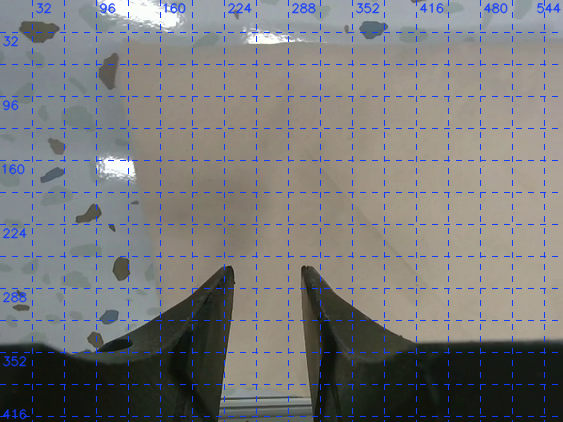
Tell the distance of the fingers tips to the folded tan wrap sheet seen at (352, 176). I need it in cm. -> About 11.1cm.
